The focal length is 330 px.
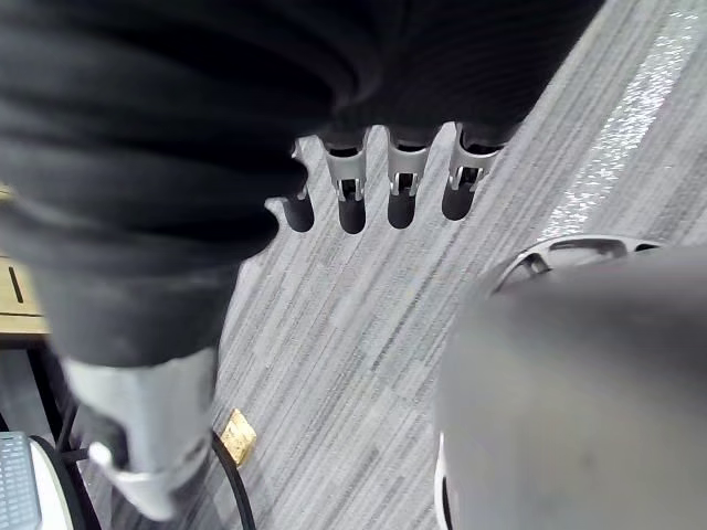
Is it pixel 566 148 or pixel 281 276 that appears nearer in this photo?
pixel 566 148

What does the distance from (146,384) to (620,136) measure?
2.317 feet

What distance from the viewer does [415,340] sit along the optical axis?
0.661 meters

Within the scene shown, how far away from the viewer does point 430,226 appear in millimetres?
678

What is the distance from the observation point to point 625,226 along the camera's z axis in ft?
1.657

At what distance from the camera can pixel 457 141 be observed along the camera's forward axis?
0.123m

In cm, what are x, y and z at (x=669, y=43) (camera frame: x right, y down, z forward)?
(51.0, -36.9, 50.1)

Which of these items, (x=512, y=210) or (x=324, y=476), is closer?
(x=512, y=210)

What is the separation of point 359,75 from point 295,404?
0.827 m

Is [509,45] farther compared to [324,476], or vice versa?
[324,476]

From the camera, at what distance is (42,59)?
3.8cm

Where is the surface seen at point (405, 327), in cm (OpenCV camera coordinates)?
(12.5, 9.9, 67.8)

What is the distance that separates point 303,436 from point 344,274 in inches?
15.45

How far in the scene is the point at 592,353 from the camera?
17.1cm

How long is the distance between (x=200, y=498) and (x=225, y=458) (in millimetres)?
170

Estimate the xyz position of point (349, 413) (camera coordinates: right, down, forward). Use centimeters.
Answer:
(1.1, 29.2, 72.1)

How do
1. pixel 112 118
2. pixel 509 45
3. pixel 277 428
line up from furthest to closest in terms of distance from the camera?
pixel 277 428 → pixel 509 45 → pixel 112 118

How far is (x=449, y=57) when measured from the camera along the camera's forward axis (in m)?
0.065

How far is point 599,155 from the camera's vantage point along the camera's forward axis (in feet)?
1.760

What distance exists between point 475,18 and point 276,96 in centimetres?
3.8

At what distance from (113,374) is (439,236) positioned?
0.656 meters

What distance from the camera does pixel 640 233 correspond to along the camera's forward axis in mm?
495

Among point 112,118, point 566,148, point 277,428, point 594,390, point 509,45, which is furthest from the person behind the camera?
point 277,428
